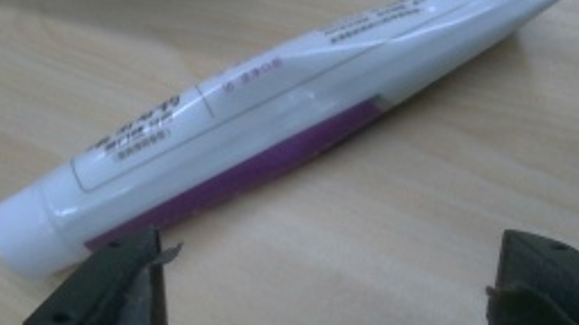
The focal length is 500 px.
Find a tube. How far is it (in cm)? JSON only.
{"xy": [280, 123], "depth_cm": 15.3}
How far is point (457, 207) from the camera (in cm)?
15.2
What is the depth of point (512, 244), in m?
0.09
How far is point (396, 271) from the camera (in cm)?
14.6
